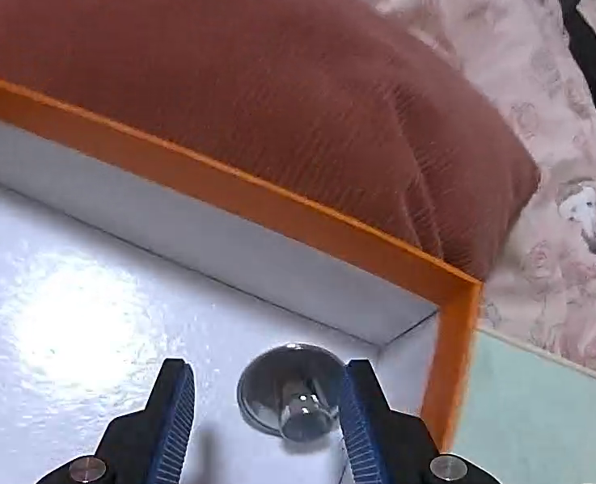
Estimate the camera's range to pixel (67, 321). No need to be exact. Spell it out. Fifteen centimetres.
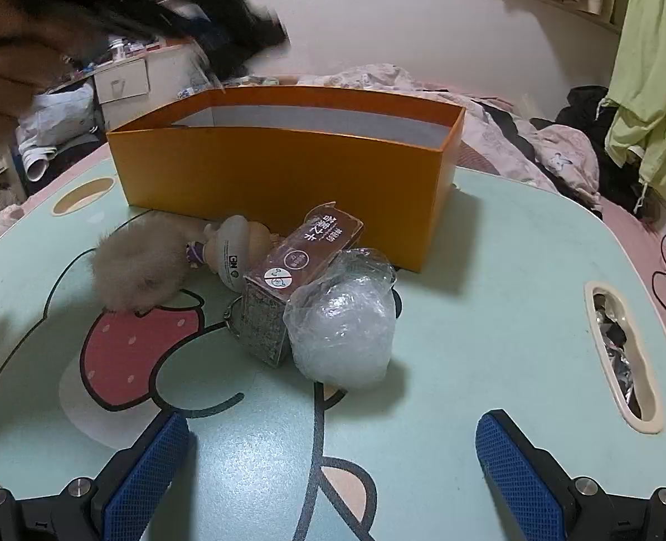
Estimate the camera's range to pixel (429, 230). No need to be exact. Spell it out. Sixteen centimetres.
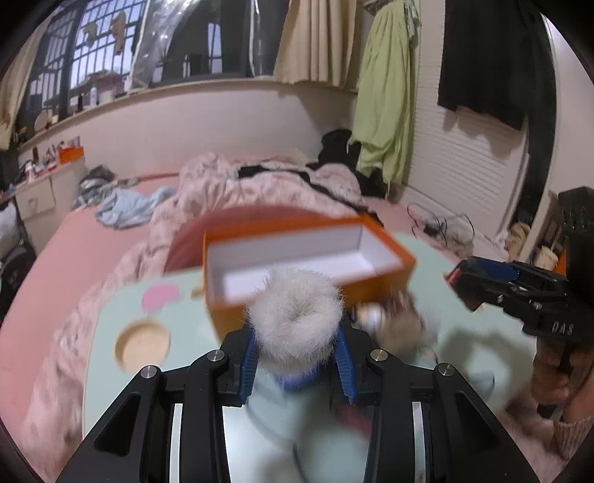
Estimate the camera's range to pixel (138, 123). No need to be exact. Spell it out. Ninety-four centimetres.
